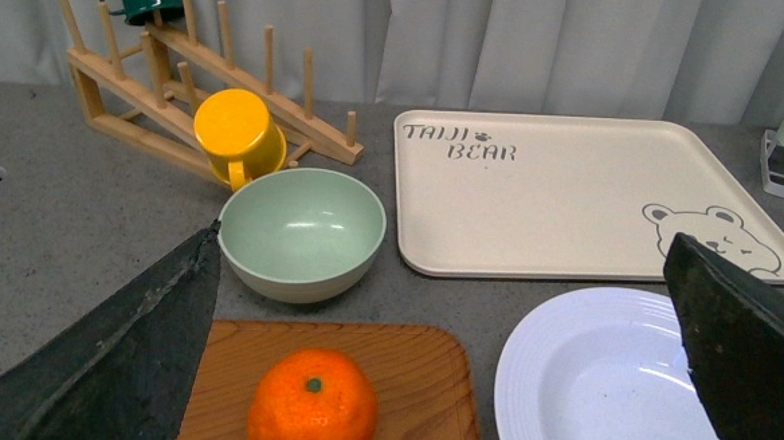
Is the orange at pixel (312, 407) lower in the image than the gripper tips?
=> yes
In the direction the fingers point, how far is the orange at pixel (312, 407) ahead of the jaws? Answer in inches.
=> 3.9 inches
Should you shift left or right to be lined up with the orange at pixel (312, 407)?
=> left
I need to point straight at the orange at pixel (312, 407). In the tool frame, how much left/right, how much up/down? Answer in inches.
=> left: 2.0 inches / down: 7.6 inches
